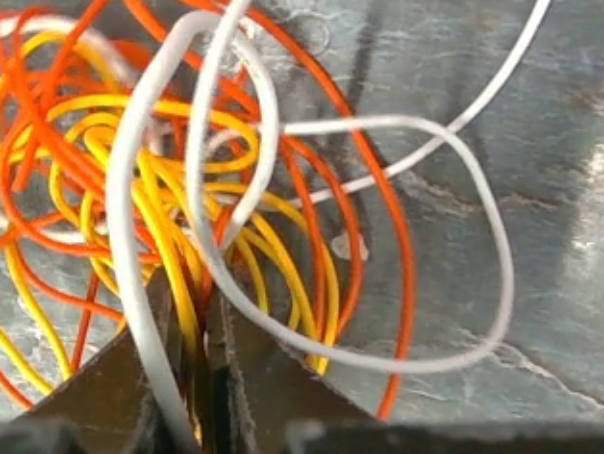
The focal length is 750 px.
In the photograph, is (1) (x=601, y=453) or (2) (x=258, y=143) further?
(2) (x=258, y=143)

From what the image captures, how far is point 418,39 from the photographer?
0.443 feet

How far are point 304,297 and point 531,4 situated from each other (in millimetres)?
66

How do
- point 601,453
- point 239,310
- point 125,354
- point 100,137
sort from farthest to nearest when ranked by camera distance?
1. point 100,137
2. point 239,310
3. point 125,354
4. point 601,453

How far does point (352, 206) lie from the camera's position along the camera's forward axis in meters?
0.146

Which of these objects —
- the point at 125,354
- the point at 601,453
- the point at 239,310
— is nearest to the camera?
the point at 601,453

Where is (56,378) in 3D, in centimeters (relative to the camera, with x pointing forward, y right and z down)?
(17.4, -5.8, 3.6)

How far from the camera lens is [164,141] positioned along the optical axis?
0.144m

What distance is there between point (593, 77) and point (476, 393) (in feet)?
0.202

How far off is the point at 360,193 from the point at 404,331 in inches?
1.11

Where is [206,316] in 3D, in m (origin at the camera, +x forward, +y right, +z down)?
(0.121, -0.016, 0.014)

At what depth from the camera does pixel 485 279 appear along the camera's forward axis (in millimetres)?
143

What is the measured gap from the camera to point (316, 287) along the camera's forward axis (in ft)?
0.485

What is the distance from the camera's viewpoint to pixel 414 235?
14.4 centimetres

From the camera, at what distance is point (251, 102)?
0.462 ft

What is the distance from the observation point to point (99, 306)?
163 millimetres

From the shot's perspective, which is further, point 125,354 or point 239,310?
point 239,310

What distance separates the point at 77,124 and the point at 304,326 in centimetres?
6.0

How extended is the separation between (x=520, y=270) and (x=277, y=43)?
61 millimetres

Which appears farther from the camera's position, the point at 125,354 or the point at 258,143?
the point at 258,143

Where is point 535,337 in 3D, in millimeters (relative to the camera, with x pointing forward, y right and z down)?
(144, 42, 20)

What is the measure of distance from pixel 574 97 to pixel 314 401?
76 mm

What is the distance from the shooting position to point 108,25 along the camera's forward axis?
0.148 m
